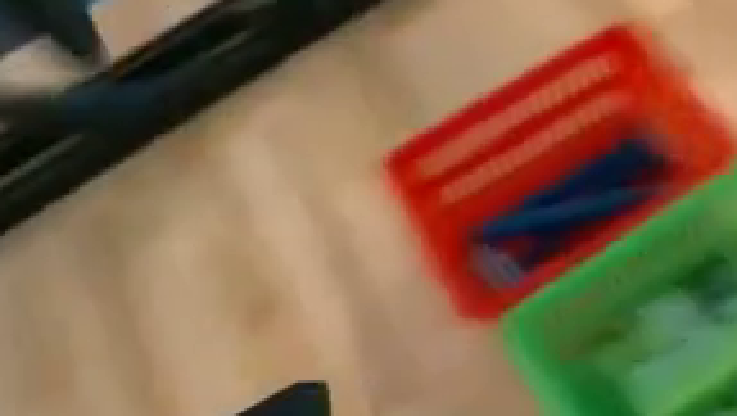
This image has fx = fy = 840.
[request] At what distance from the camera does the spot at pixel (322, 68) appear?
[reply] around 60.1 cm
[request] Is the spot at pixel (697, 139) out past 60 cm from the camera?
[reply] no
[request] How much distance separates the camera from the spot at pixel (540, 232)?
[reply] around 44.2 cm
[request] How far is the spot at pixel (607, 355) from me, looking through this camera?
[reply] around 37.3 cm
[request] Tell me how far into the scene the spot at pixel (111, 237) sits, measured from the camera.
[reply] around 58.9 cm
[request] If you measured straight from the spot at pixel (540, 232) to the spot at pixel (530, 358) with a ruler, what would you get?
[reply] around 10.0 cm
